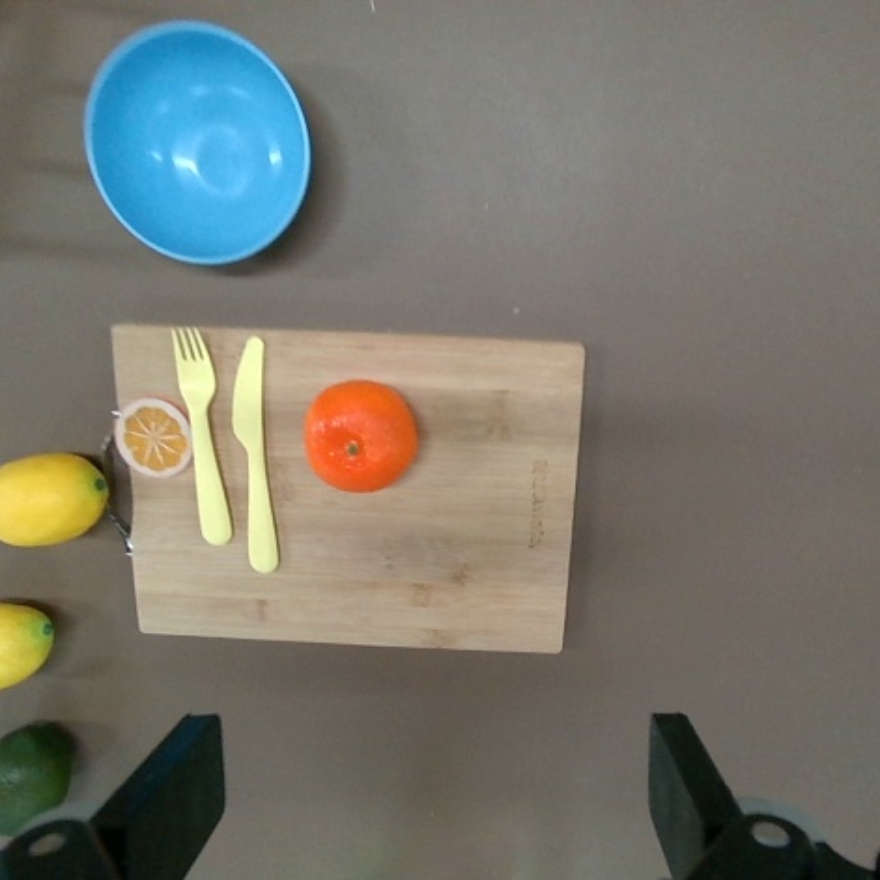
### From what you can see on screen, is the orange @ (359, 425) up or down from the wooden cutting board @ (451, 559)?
Up

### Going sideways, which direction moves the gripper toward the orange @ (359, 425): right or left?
Left

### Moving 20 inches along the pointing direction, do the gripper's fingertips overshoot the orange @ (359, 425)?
Yes

